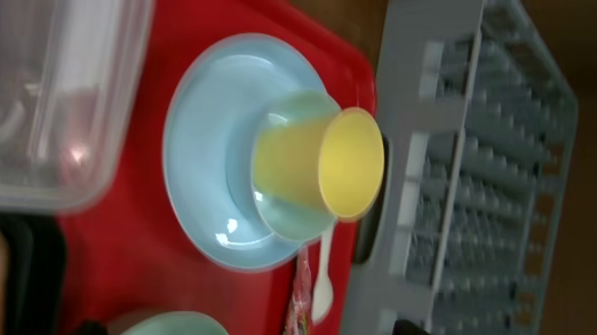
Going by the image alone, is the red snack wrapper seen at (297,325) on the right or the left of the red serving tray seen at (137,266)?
right
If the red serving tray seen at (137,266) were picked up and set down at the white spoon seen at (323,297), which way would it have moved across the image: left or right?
right
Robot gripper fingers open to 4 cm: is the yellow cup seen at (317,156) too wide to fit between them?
yes
